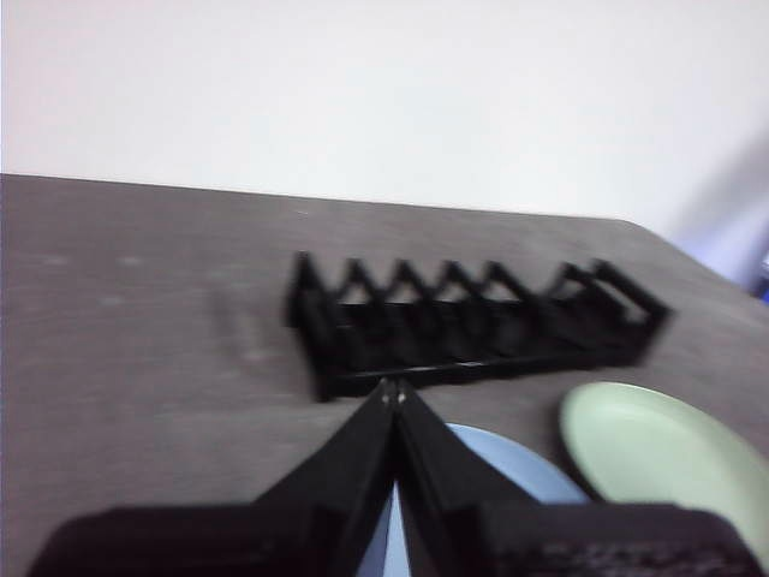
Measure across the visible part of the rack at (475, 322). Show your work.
Real size ≈ 40.4 cm
Edge pixels: (288, 325), (655, 336)
Size in the image = √((655 - 288)² + (336 - 325)²) = 367 px
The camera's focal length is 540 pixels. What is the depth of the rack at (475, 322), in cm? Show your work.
Distance = focal length × real size / size in the image = 540 × 40.4 / 367 = 59.4 cm
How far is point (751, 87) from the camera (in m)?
1.056
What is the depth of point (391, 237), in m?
0.754
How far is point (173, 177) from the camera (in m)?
0.712
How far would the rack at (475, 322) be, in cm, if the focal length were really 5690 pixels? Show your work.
Distance = focal length × real size / size in the image = 5690 × 40.4 / 367 = 626.4 cm
